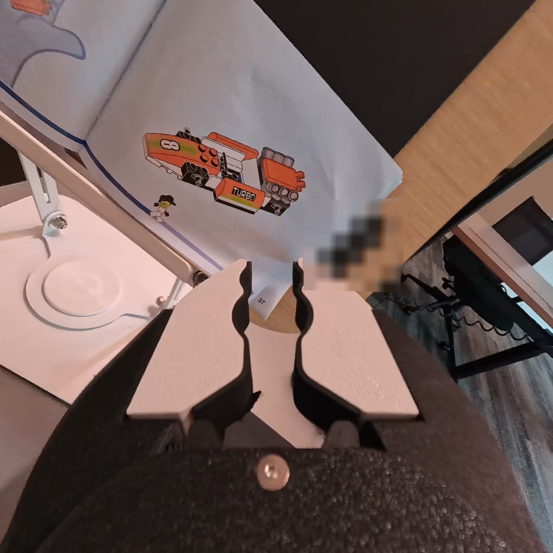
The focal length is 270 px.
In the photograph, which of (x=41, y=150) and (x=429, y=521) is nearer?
(x=429, y=521)

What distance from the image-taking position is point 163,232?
135mm

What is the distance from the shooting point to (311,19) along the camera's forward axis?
0.110 m

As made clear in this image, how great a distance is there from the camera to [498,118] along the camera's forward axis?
116 mm

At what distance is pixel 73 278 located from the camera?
25.9 cm

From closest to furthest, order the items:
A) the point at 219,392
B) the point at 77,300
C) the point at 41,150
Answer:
the point at 219,392 < the point at 41,150 < the point at 77,300

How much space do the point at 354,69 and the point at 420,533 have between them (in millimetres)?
145

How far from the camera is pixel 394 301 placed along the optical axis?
2114 mm

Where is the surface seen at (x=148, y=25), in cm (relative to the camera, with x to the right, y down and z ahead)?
(-5.6, -10.8, 11.9)

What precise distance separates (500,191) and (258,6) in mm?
1210

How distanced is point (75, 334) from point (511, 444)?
107.30 inches

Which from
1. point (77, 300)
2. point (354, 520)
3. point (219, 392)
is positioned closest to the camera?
point (354, 520)

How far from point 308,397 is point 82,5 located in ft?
0.593

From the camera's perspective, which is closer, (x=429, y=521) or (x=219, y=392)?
(x=429, y=521)

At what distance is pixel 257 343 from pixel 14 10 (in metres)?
0.321

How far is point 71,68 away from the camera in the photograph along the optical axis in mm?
123

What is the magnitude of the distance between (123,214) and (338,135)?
0.355 ft

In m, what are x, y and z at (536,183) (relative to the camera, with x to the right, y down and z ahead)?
(3.716, -1.336, 4.006)

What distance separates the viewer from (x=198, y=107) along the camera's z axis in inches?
4.75

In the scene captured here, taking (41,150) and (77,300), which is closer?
(41,150)

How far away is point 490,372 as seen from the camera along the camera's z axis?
2.390 metres

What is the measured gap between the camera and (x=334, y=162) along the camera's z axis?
0.415 ft

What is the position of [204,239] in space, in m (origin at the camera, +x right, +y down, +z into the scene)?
(-0.037, -0.018, 0.137)
